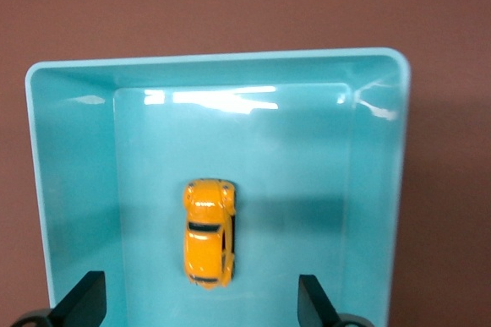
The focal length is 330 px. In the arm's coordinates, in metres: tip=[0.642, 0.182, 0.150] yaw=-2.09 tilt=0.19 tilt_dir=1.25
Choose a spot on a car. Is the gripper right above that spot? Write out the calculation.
Car: at (210, 233)
Where the gripper would land: (243, 213)
Error right in the picture ≈ -0.023 m
Error up in the picture ≈ -0.008 m
Picture right, in the arm's axes = (cos(yaw), sin(yaw)) = (cos(-2.09), sin(-2.09)) = (-0.496, -0.868)
Picture up, in the arm's axes = (-sin(yaw), cos(yaw)) = (0.868, -0.496)
Move = error right * picture right + error up * picture up = -0.023 * (-0.496, -0.868) + (-0.008) * (0.868, -0.496) = (0.004, 0.024) m
Target = tip + move = (0.642, 0.182) + (0.004, 0.024) = (0.646, 0.206) m
Length of the move = sqrt(0.004^2 + 0.024^2) = 0.024 m
Lined up (within 0.02 m)? 0.024 >= 0.02, so no
